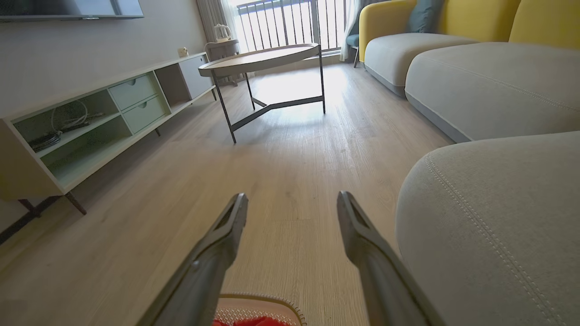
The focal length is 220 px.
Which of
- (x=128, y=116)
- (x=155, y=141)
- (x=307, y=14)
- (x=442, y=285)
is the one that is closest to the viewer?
(x=442, y=285)

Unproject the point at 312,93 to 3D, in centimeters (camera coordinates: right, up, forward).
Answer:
(20.3, 62.3, 206.8)

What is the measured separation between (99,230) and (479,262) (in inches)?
50.70

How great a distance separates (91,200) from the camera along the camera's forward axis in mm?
1189

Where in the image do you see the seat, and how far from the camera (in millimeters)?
[498, 218], 270 millimeters

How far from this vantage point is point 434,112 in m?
1.092

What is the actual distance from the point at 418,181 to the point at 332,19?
11.327 feet

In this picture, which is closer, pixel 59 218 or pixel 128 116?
pixel 59 218

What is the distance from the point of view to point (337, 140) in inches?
49.19

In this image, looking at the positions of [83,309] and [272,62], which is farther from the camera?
[272,62]

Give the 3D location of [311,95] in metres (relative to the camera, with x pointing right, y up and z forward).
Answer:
(0.189, 0.606, 2.052)

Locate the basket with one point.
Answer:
[263,304]

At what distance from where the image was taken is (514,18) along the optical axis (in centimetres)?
120.3

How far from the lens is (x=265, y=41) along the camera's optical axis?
10.769 ft

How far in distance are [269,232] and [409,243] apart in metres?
0.467

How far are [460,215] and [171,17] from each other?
3.068 metres

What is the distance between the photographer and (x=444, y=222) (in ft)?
1.087

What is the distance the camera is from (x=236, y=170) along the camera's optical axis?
1.177m

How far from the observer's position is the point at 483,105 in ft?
2.475
